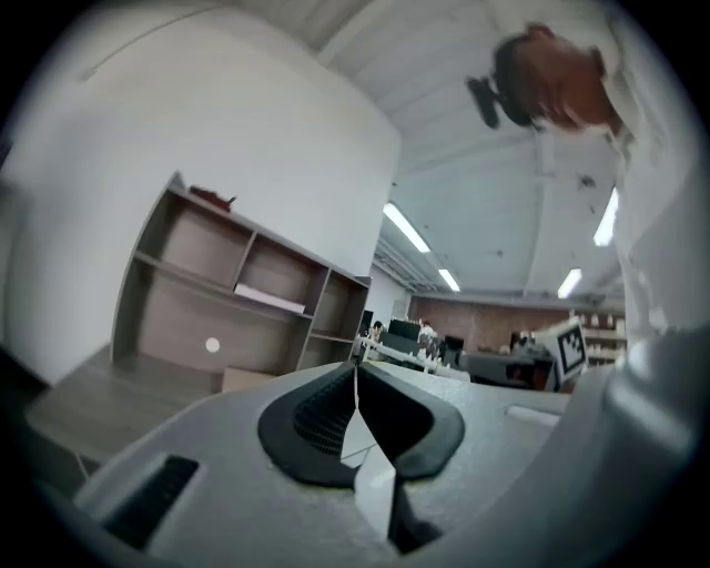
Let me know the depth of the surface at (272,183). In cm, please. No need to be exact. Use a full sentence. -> The z-distance from the camera to the surface at (272,183) is 65 cm.
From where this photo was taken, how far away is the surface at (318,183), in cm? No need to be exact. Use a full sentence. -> Seen from the camera, the surface at (318,183) lies at a depth of 82 cm.
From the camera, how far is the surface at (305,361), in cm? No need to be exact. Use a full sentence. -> Looking through the camera, the surface at (305,361) is about 80 cm away.
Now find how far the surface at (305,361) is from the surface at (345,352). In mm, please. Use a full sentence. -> The distance from the surface at (345,352) to the surface at (305,361) is 214 mm.
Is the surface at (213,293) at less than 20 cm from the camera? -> No
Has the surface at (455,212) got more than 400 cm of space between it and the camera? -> No
